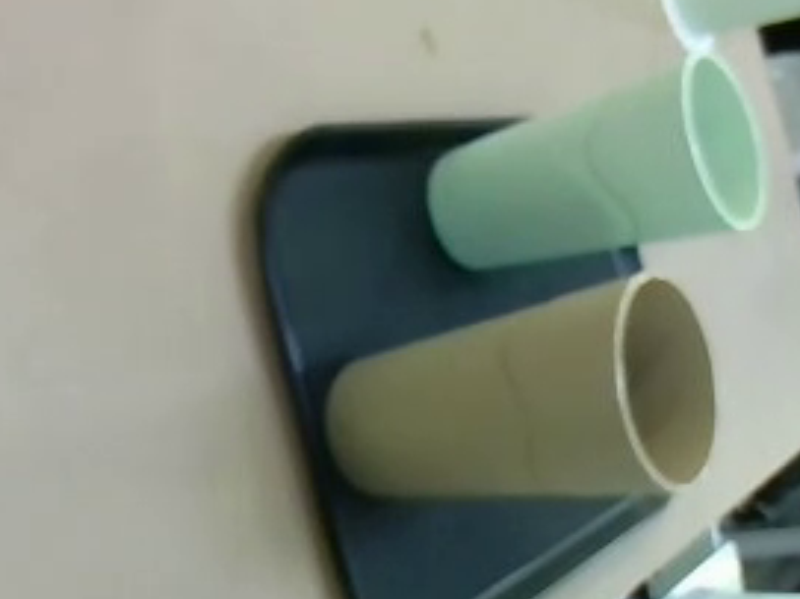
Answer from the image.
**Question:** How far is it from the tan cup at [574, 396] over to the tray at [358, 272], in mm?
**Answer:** Estimated: 166 millimeters.

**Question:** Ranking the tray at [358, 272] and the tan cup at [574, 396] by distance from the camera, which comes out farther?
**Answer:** The tray is more distant.

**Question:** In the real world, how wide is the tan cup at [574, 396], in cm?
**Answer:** Something like 7.2 centimeters.

